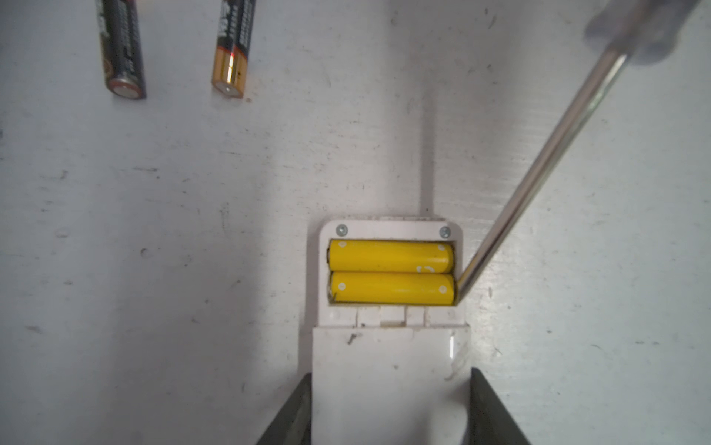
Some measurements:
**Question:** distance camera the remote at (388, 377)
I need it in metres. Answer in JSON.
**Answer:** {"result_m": 0.076}

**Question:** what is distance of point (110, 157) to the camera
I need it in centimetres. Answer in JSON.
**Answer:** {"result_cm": 9.4}

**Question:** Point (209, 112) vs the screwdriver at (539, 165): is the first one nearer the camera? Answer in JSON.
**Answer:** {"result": false}

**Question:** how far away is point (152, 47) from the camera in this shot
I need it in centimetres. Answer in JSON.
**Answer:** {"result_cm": 9.5}

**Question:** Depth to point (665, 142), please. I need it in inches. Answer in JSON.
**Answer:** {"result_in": 4.2}

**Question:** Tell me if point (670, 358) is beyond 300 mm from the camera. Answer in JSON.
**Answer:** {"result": false}

